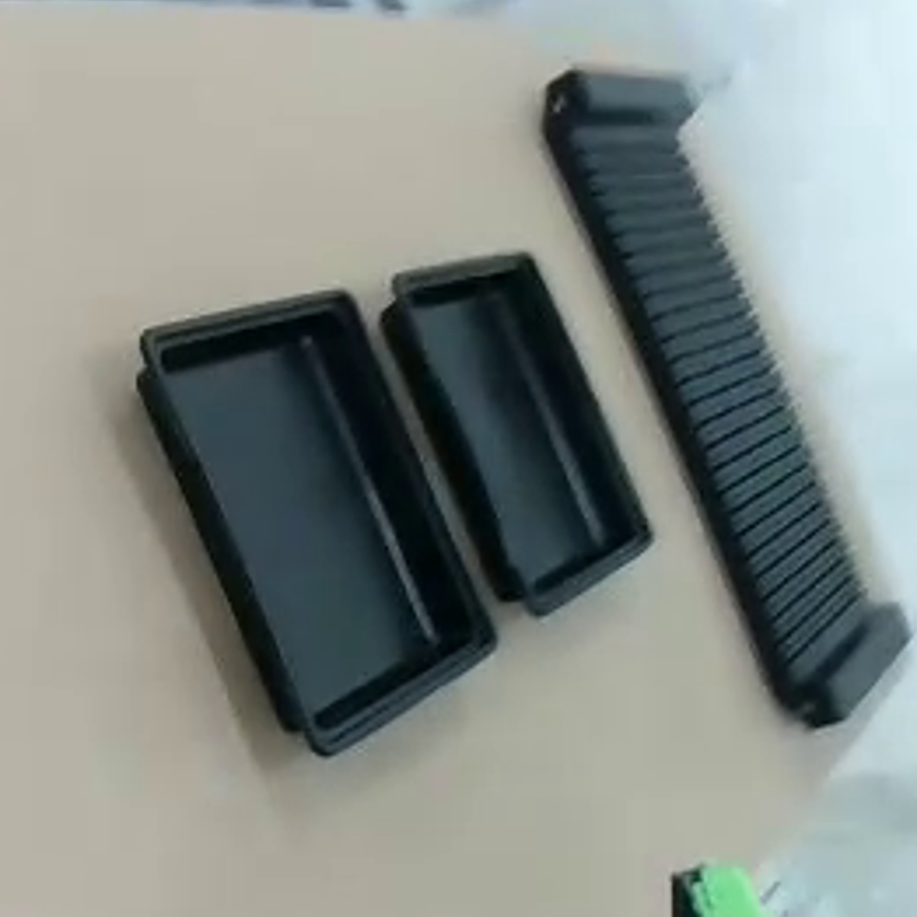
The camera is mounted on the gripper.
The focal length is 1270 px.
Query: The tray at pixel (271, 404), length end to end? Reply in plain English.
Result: Around 7.4 in, longest side.
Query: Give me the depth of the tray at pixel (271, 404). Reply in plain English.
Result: It's 22.5 in away.
